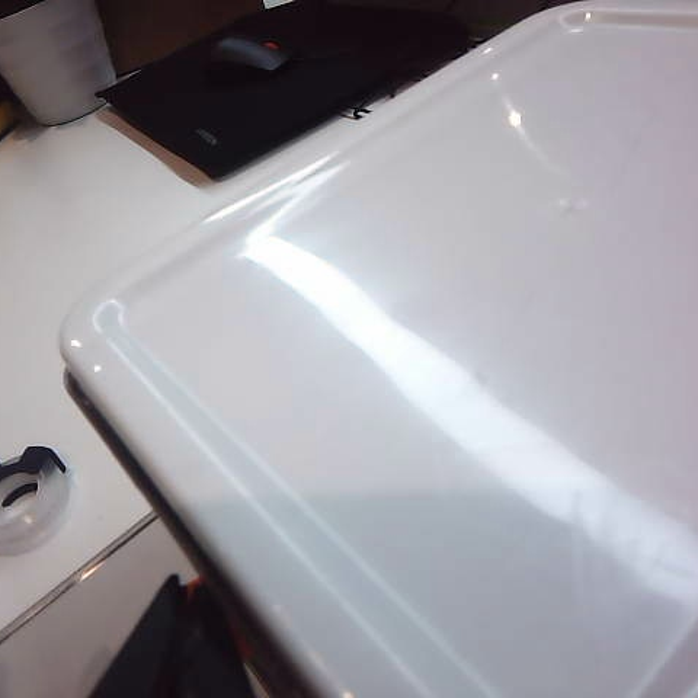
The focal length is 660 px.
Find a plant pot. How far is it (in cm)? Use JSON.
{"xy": [47, 50], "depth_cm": 78.9}
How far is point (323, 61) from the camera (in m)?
0.635
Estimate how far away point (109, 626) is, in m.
0.268
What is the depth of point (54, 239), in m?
0.579
